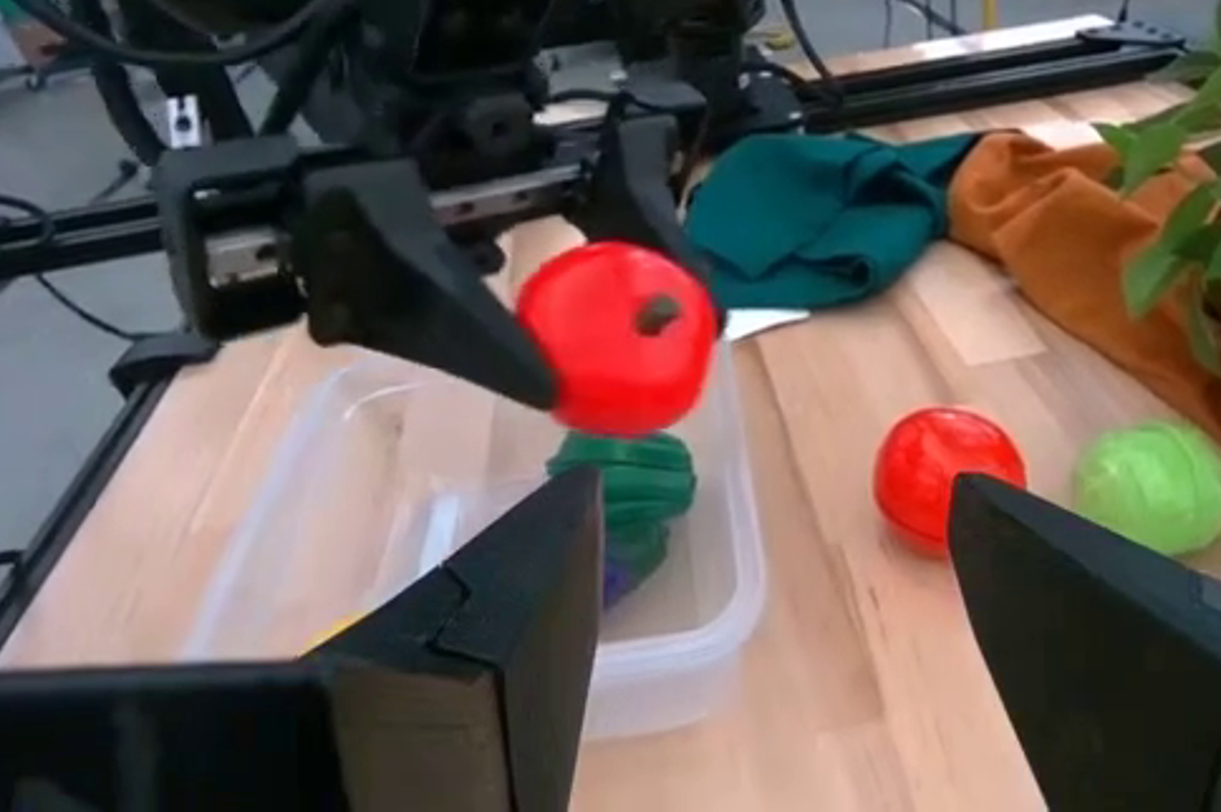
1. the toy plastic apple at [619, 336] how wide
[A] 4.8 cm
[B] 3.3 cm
[A] 4.8 cm
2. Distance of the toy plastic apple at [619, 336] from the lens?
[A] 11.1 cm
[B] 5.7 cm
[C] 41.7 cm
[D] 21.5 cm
[D] 21.5 cm
